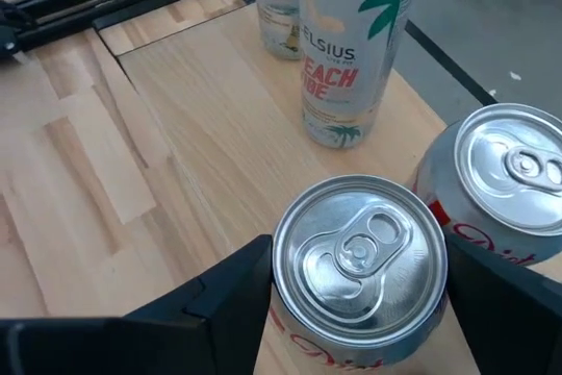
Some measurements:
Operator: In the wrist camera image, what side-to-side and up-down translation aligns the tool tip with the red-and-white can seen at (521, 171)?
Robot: right: 0.059 m, then up: 0.019 m
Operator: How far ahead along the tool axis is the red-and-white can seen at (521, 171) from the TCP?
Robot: roughly 0.021 m
